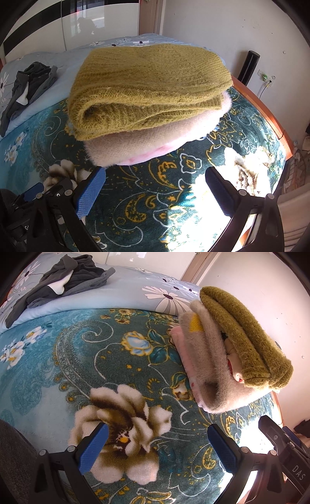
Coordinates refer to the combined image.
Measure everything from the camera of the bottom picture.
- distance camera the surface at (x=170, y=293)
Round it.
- approximately 15 inches
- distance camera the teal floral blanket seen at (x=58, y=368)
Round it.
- approximately 7 inches
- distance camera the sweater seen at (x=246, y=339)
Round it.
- approximately 4 inches
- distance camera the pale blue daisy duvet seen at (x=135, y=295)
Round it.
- approximately 12 inches
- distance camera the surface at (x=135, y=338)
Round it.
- approximately 10 inches
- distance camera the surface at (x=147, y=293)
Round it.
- approximately 13 inches
